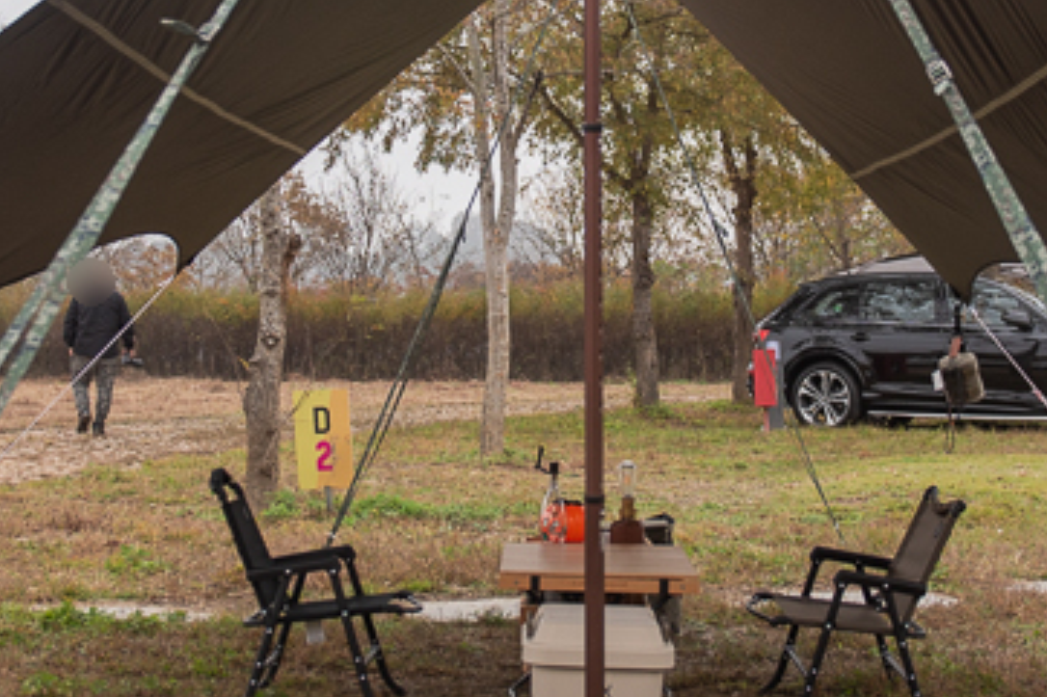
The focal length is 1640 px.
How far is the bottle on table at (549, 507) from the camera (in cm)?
646.9
